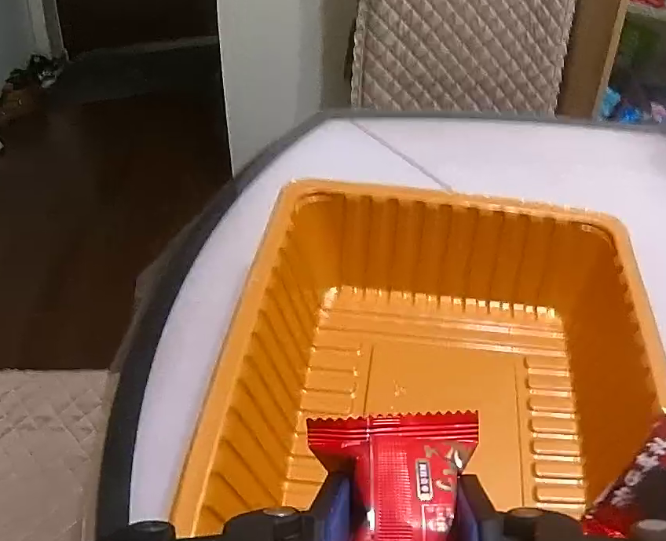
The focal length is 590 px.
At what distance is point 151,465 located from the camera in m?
0.29

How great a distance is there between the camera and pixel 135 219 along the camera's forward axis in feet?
5.53

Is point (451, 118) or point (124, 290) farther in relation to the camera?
point (124, 290)

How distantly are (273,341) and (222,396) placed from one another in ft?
0.19

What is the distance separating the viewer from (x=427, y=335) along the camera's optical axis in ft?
1.16

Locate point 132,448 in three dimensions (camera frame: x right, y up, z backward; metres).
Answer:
(-0.112, -0.094, -0.298)

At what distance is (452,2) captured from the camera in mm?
1035

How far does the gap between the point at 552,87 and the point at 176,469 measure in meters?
1.11

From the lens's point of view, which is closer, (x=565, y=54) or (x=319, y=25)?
(x=565, y=54)

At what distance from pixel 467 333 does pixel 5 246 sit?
1708mm

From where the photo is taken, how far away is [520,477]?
27.9cm

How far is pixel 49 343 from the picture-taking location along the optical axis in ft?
4.39

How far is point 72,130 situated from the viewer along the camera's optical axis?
2.18 meters

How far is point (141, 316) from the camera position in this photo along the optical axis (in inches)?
14.78

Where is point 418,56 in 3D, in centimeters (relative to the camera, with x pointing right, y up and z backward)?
(15.8, 42.8, -109.8)

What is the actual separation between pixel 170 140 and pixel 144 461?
189.6 centimetres

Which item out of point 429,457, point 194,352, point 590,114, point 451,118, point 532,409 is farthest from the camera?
point 590,114

